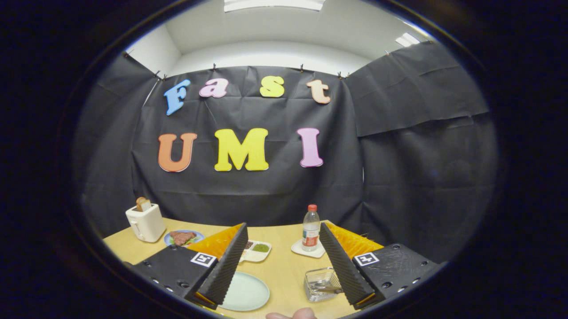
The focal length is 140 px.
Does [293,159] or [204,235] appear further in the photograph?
[293,159]

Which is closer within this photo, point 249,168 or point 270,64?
point 249,168

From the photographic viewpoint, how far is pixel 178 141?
77.2 centimetres

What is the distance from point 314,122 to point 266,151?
457 millimetres

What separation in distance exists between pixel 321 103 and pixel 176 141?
46.92 inches

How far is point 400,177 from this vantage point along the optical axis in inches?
27.07

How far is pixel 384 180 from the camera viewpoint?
0.811 m

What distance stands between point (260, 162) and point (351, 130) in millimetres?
770

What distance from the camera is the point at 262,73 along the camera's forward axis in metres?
1.027

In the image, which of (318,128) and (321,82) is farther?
(321,82)

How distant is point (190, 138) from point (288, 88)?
0.899 m

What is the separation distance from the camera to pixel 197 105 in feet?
2.751

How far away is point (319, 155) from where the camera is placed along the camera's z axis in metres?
1.010

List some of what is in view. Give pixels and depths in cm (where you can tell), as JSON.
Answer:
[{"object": "white toaster", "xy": [145, 222]}, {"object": "wooden table", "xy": [286, 274]}, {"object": "water bottle", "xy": [310, 228]}, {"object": "wire cutlery holder", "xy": [320, 284]}, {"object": "white coaster", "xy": [306, 251], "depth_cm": 44.3}, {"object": "pale green plate", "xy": [246, 293]}]

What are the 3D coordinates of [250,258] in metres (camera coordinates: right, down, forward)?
(-0.136, 0.392, 0.387)

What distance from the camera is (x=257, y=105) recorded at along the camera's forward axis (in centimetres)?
96.5

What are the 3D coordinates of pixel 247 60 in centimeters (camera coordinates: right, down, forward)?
(-40.7, -119.4, 102.1)

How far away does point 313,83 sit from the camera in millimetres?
1120
